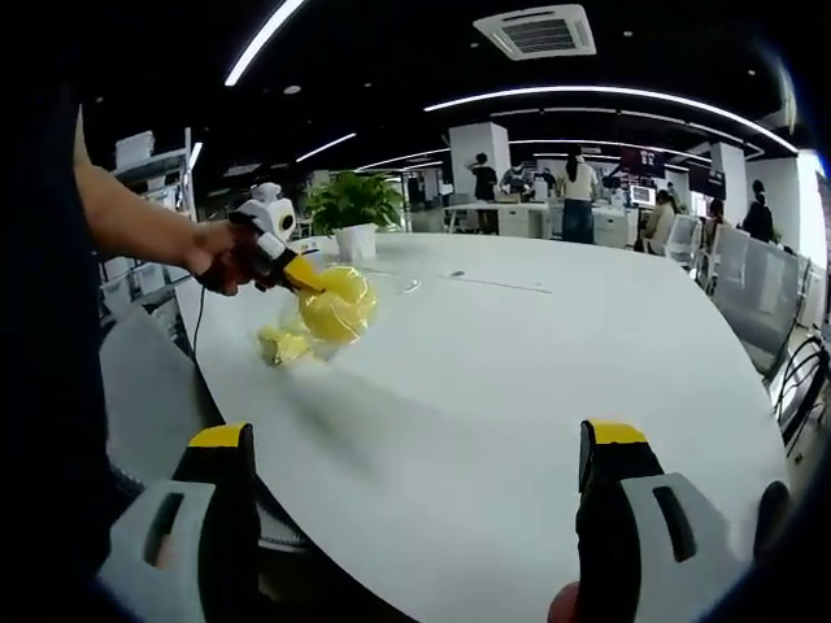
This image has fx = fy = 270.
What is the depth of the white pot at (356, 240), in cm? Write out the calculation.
Real span ≈ 14.0 cm
Edge pixels: (339, 247), (376, 240)
Span in the image = √((376 − 339)² + (247 − 240)²) = 38 px
Distance = focal length × real span ÷ span in the image = 270 × 14.0 ÷ 38 = 99.5 cm
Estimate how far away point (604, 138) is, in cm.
400.0
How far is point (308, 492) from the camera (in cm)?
18.0
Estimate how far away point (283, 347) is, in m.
0.38
